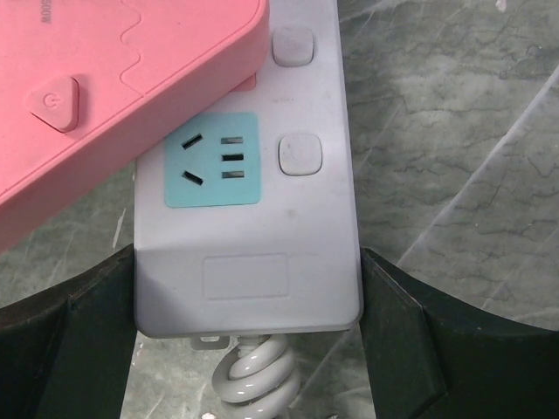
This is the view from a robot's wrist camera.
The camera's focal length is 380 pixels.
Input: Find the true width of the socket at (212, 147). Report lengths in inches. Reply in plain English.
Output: Measured across, the socket at (212, 147) comes to 1.3 inches.
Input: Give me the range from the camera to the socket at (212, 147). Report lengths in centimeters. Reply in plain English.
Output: From the lens, the socket at (212, 147) is about 12.8 centimeters away.
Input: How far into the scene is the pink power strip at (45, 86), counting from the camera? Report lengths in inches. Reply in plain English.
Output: In camera coordinates, the pink power strip at (45, 86) has a depth of 3.9 inches.
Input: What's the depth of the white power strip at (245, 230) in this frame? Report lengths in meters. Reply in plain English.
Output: The distance between the lens and the white power strip at (245, 230) is 0.125 meters.
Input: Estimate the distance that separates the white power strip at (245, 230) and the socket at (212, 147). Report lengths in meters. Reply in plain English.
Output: A straight line from the white power strip at (245, 230) to the socket at (212, 147) would be 0.030 meters long.
